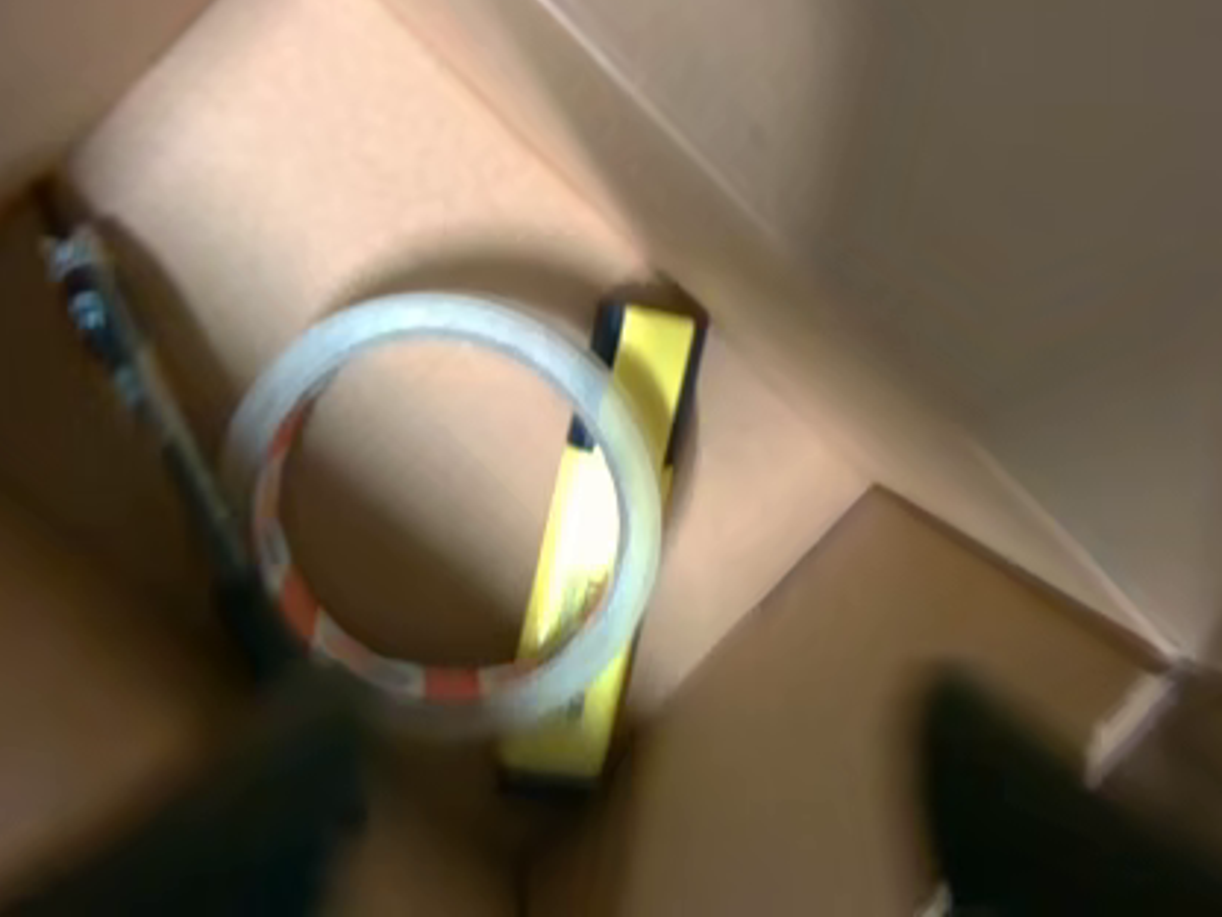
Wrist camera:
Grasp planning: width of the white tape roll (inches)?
3.3 in

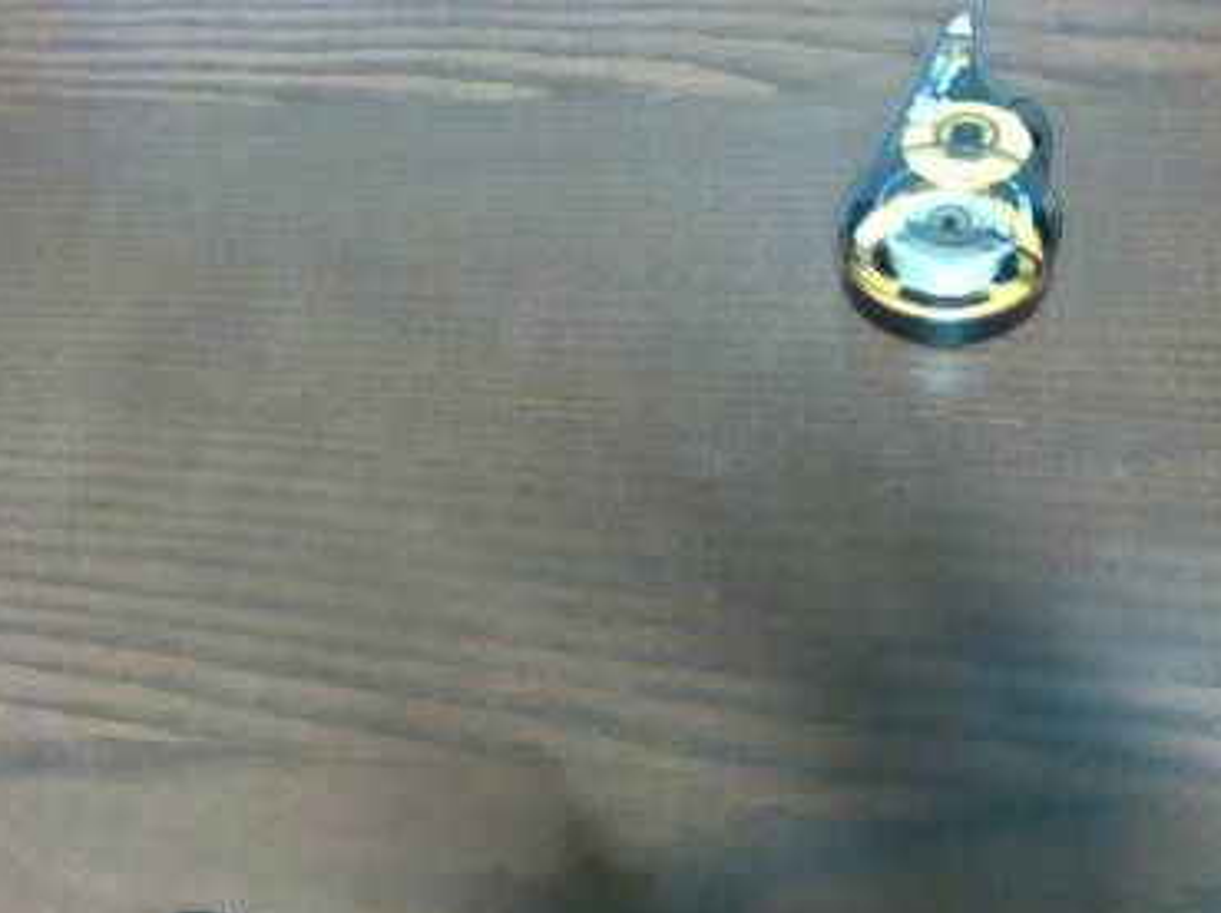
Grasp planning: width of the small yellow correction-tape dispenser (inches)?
1.8 in

